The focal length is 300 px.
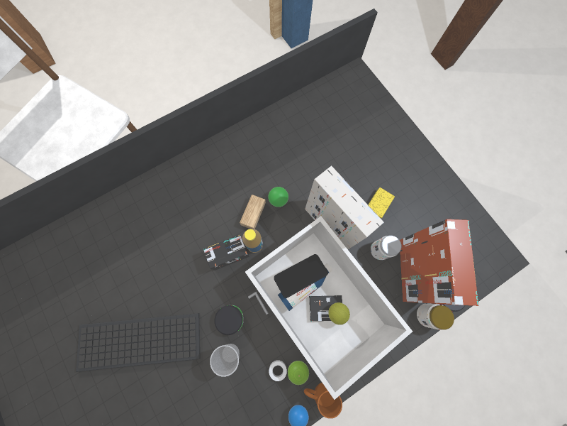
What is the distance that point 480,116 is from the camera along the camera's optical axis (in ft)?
6.11

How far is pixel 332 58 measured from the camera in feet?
3.62

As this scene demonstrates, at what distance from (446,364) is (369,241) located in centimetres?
96.7

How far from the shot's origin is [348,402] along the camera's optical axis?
1.45 m

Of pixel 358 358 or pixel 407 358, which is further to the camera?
pixel 407 358

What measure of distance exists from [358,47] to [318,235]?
72.9 centimetres

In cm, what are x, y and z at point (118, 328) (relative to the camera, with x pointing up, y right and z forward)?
(-34.6, -49.5, 91.3)

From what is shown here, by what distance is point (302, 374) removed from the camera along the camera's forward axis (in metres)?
0.85

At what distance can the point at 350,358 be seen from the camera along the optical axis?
87.5 cm

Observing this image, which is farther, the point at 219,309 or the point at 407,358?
the point at 407,358

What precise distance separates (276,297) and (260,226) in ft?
0.76

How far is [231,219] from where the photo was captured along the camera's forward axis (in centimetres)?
102.2

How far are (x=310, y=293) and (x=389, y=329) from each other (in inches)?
9.67

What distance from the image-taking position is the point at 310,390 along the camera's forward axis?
0.87m

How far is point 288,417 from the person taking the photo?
84.4 cm

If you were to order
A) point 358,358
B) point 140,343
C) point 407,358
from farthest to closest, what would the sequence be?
1. point 407,358
2. point 140,343
3. point 358,358

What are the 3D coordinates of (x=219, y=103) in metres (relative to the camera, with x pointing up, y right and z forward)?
(0.348, -0.204, 0.964)

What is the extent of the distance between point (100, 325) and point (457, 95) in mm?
2193

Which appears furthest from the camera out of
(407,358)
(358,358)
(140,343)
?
(407,358)

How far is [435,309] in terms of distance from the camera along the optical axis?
0.87 metres

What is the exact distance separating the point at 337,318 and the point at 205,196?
0.58m

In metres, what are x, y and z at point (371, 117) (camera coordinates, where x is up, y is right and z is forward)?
(0.355, 0.326, 1.132)

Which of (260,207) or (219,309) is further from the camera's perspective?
(260,207)
